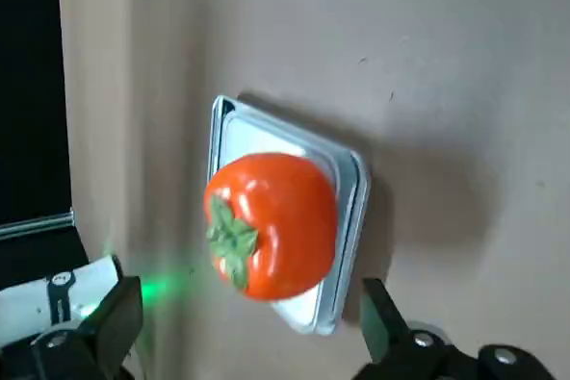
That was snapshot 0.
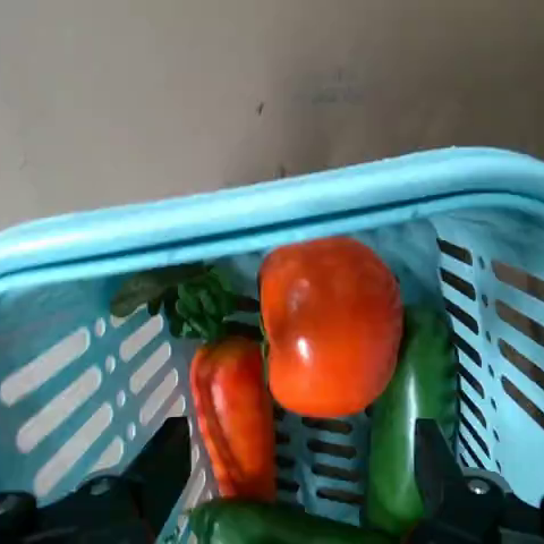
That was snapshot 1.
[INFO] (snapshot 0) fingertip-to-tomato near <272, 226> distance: 4 cm
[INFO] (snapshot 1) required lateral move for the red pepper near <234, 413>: left
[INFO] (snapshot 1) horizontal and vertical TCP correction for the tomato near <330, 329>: right: 1 cm and up: 3 cm
